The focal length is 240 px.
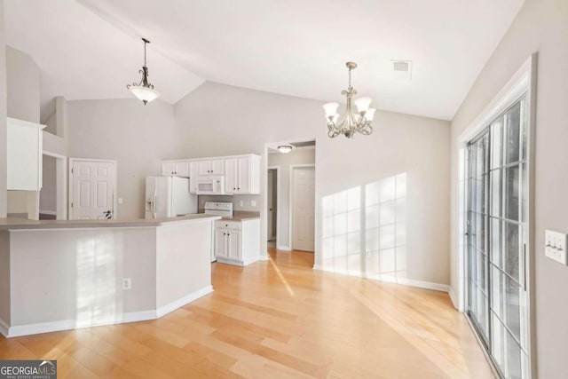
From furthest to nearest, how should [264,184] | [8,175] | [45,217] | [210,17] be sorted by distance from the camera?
1. [45,217]
2. [264,184]
3. [8,175]
4. [210,17]

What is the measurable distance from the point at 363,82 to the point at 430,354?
276 centimetres

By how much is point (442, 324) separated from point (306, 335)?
145cm

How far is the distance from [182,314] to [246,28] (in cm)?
306

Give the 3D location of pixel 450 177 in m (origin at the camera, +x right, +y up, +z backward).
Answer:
(2.30, 0.16, -3.31)

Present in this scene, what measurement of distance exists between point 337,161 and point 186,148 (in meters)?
3.85

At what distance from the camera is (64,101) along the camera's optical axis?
4941 millimetres

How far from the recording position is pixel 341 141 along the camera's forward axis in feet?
13.3

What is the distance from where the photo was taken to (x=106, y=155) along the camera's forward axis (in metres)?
5.30

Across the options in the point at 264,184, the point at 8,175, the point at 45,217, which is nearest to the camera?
the point at 8,175

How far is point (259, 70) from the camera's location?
338cm

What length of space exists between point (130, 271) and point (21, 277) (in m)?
0.88

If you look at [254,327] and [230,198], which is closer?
[254,327]

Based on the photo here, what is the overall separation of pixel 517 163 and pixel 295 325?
228 centimetres

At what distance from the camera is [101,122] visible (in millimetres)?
5242

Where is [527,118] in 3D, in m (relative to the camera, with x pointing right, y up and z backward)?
(1.33, 0.39, -1.31)

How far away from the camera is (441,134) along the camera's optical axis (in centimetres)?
337

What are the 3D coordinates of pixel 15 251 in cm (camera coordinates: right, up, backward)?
(-248, -57, -222)

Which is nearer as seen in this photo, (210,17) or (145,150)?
(210,17)

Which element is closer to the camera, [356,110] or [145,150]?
[356,110]

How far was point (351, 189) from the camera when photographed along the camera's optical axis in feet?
13.1

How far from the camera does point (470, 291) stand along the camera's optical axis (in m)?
2.67

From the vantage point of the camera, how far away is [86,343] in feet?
6.98
